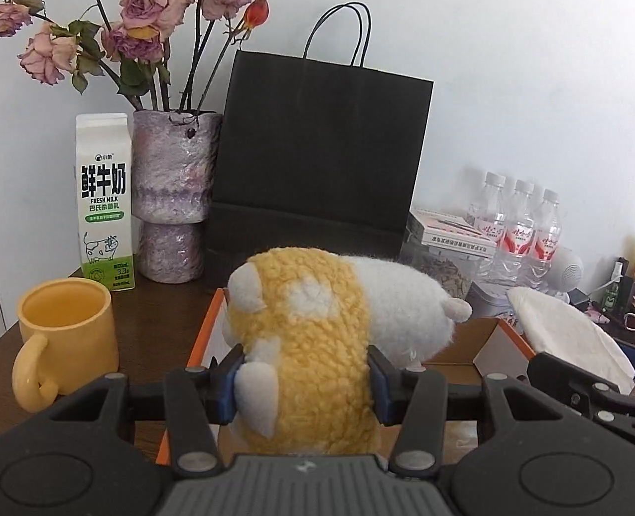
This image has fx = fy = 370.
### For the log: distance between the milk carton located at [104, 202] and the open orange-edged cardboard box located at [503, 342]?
0.502 metres.

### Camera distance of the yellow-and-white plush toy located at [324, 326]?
0.130 metres.

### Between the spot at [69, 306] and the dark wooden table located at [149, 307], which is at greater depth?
The dark wooden table located at [149, 307].

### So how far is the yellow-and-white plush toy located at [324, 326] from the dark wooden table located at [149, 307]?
0.376 metres.

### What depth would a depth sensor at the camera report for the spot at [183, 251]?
0.492 metres.

